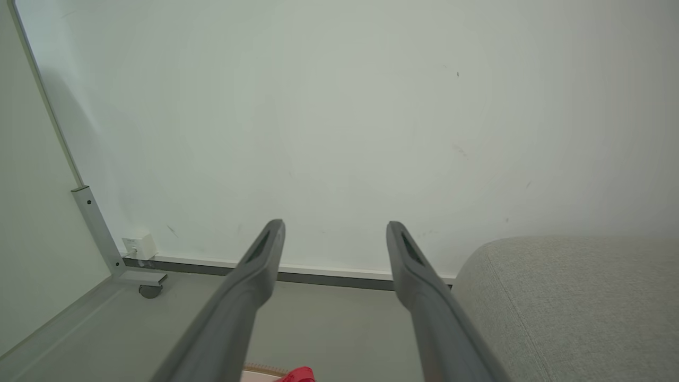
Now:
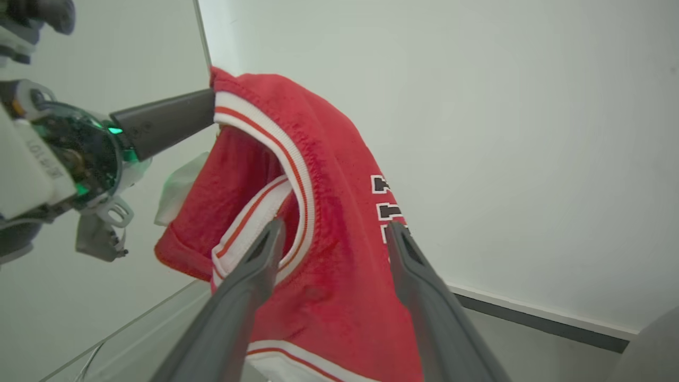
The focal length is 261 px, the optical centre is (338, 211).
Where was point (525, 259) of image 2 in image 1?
[377, 239]
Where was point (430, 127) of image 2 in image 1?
[285, 128]
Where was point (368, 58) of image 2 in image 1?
[218, 59]
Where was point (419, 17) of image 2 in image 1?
[262, 25]
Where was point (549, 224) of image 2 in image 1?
[388, 208]
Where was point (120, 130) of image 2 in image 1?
moved
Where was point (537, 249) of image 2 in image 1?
[383, 229]
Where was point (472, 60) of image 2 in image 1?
[312, 69]
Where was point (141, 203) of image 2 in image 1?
out of view
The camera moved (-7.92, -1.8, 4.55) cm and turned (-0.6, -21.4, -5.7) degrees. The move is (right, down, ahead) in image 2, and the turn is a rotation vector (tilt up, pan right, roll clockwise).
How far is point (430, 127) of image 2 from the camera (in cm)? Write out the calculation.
In image 1: (285, 128)
Lens distortion: small
Without the rotation = (285, 128) rotated by (0.6, 21.4, 5.7) degrees = (392, 125)
Shift in x = 392 − 430 = -38 px
Pixels from centre = 392 − 338 = 54 px
Depth = (focal length × move right − pixels from centre × move ahead) / shift = (261 × (-7.92) − 54 × 4.55) / (-38) = (-2067.12 − 245.7) / (-38) = -2312.82 / (-38) = 60.9 cm
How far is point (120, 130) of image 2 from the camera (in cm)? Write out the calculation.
In image 1: it moved, so can't triangulate
Depth ≈ 11.7 cm
